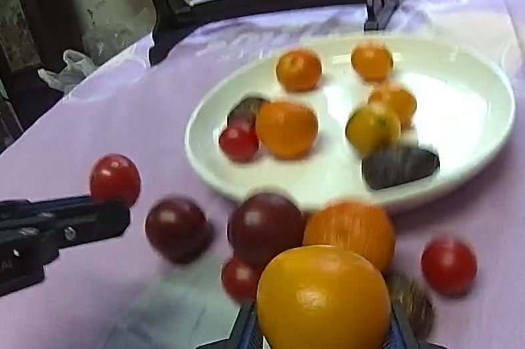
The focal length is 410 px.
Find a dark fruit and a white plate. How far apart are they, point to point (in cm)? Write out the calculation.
Dark fruit: at (266, 226), depth: about 19.4 cm
White plate: at (463, 118), depth: about 30.3 cm
Difference across the image: about 15.7 cm
Depth difference = 30.3 - 19.4 = 10.9 cm
Distance = sqrt(difference across the image^2 + depth difference^2) = sqrt(15.7^2 + 10.9^2) = 19.1 cm
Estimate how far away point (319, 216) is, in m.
0.197
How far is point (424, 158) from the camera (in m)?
0.235
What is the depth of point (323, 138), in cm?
31.8
